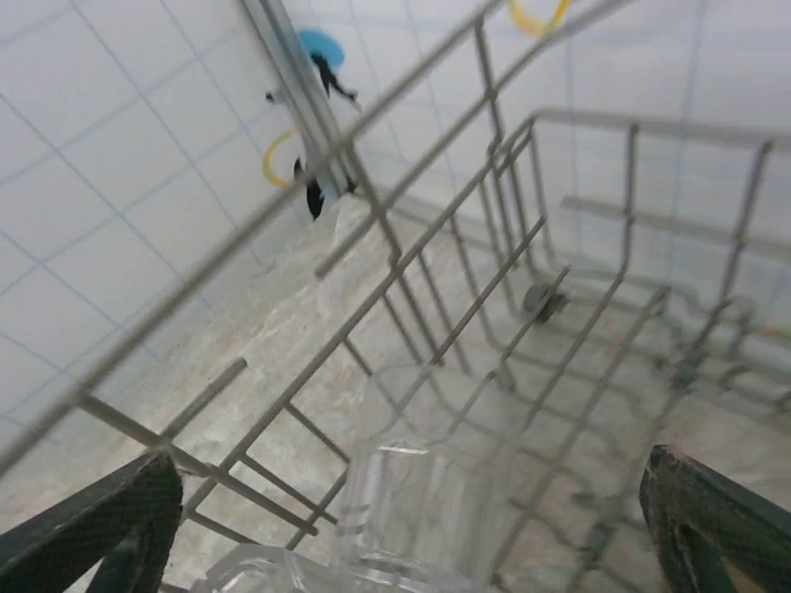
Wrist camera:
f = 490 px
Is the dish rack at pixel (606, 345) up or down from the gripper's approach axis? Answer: It's down.
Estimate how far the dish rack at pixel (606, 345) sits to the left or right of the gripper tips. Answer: Just about 14.9 cm right.
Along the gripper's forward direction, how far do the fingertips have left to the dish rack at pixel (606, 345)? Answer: Roughly 24.0 cm ahead of the tips.
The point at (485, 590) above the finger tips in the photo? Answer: No.
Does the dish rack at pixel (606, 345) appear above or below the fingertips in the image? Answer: The dish rack at pixel (606, 345) appears above the fingertips in the image.
